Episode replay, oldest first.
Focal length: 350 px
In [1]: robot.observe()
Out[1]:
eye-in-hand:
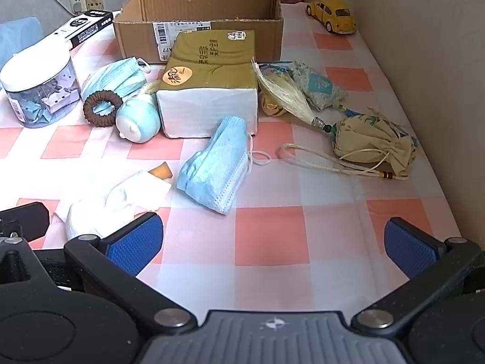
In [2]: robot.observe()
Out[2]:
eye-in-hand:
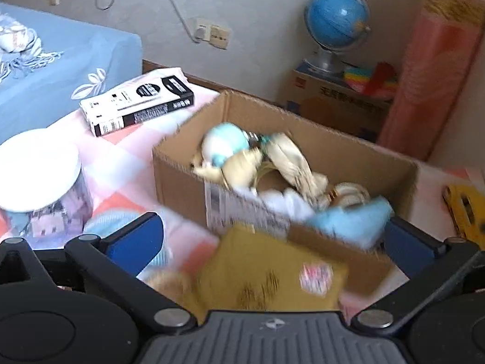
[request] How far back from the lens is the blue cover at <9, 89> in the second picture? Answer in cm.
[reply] 58.3
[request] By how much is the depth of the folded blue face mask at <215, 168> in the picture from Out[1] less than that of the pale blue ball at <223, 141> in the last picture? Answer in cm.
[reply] 6.8
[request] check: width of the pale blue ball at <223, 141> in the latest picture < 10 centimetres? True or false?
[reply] true
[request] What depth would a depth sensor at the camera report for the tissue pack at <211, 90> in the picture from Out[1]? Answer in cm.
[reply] 30.9
